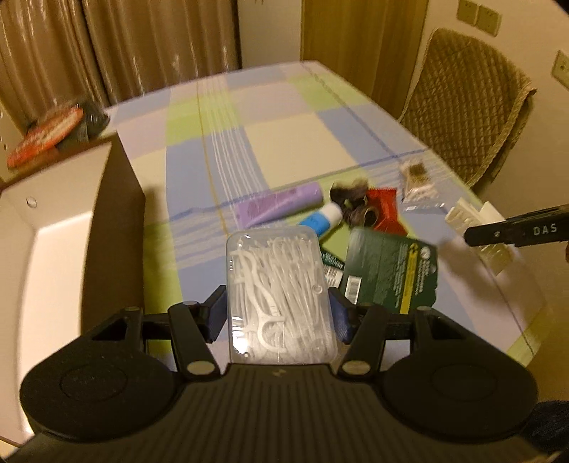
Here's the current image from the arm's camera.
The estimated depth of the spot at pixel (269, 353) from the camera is 11 centimetres.
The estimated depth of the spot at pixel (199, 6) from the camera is 99 centimetres.
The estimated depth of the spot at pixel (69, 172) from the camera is 27 centimetres.
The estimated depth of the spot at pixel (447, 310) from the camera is 25 centimetres.
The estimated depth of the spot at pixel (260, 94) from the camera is 53 centimetres.
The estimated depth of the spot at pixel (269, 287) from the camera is 13 centimetres.
